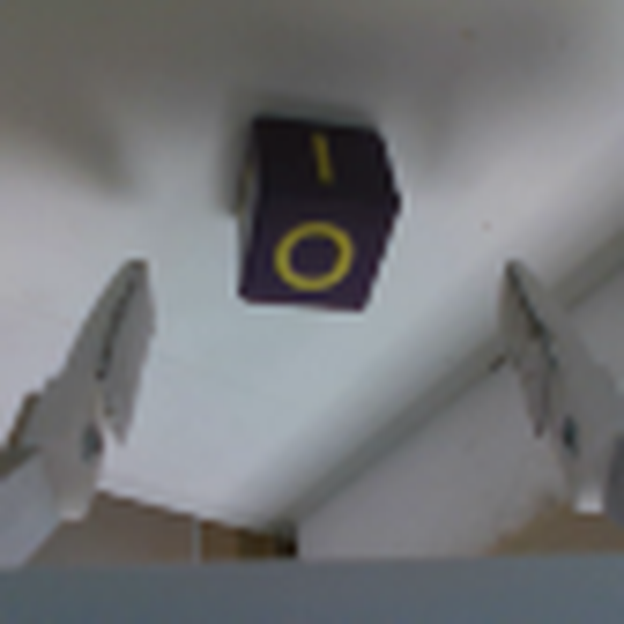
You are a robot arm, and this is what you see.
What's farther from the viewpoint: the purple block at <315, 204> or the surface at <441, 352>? Between the surface at <441, 352> and the purple block at <315, 204>, the one that lies farther from the camera is the surface at <441, 352>.
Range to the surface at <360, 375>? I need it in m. Seen from the camera, the surface at <360, 375> lies at a depth of 0.260 m.
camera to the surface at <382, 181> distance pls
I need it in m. From the viewpoint of this photo, the surface at <382, 181> is 0.180 m away.
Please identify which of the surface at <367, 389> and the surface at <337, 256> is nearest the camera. Of the surface at <367, 389> and the surface at <337, 256>, nearest the camera position is the surface at <337, 256>.
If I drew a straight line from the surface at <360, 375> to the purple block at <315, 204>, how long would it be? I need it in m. Measured point to point, the surface at <360, 375> and the purple block at <315, 204> are 0.101 m apart.
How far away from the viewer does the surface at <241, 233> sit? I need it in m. The distance between the lens and the surface at <241, 233> is 0.197 m.
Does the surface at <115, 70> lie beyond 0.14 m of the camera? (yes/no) yes
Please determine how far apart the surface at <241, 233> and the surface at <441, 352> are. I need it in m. The direct distance between the surface at <241, 233> and the surface at <441, 352> works out to 0.091 m.
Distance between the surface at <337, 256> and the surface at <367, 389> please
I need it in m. The Euclidean distance from the surface at <337, 256> to the surface at <367, 389> measures 0.096 m.
